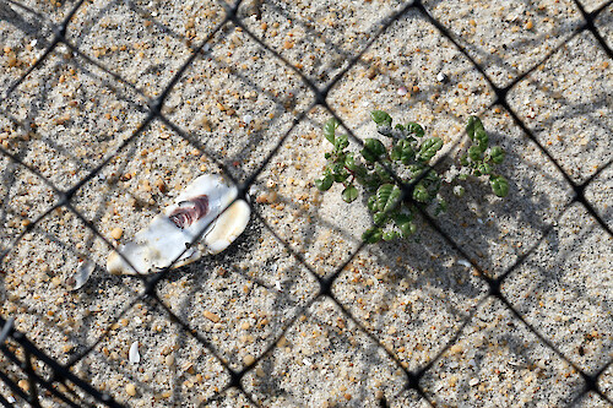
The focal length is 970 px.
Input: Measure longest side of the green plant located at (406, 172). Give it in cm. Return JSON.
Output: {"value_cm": 8.5}
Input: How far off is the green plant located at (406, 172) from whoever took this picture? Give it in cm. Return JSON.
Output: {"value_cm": 44.3}
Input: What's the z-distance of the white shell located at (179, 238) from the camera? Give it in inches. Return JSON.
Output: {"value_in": 18.2}
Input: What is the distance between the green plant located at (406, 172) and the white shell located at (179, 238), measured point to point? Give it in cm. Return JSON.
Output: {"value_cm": 11.2}
